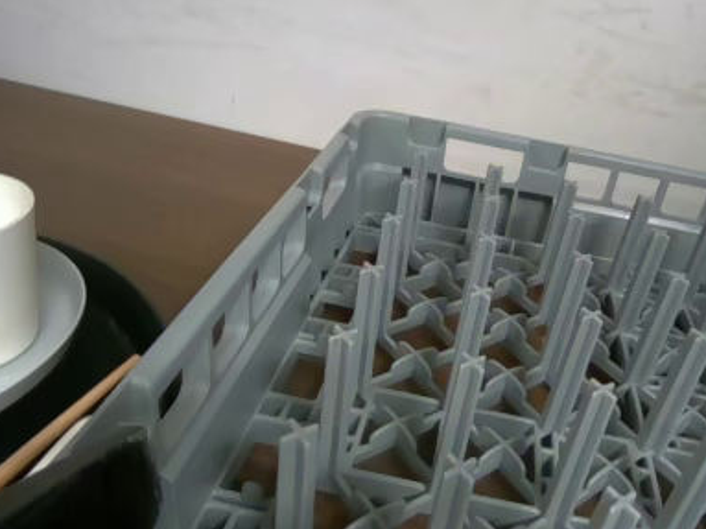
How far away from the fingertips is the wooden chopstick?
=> About 265 mm.
